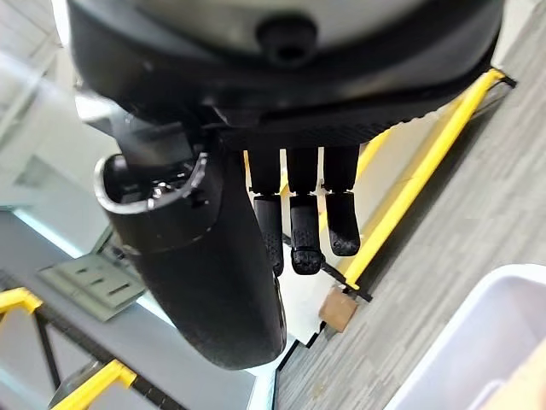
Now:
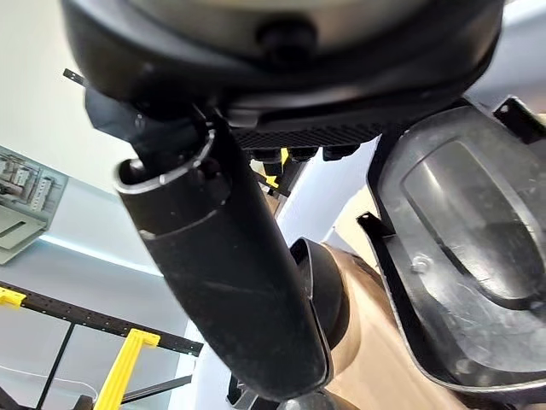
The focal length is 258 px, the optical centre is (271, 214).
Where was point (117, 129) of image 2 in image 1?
on the gripper
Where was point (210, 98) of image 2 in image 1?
on the gripper
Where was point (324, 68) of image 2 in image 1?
on the gripper
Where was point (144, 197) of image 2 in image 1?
on the gripper
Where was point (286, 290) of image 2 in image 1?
on the gripper
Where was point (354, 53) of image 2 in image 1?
on the gripper
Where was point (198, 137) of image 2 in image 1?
on the gripper
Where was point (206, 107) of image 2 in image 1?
on the gripper
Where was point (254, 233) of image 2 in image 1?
on the gripper
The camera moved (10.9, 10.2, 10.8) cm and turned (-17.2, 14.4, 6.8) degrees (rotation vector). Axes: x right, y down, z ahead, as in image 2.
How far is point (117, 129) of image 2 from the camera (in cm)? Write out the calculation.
In image 1: it moves with the camera, so can't triangulate
Depth ~ 5.7 cm
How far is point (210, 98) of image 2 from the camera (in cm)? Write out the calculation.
In image 1: it moves with the camera, so can't triangulate
Depth ~ 5.3 cm
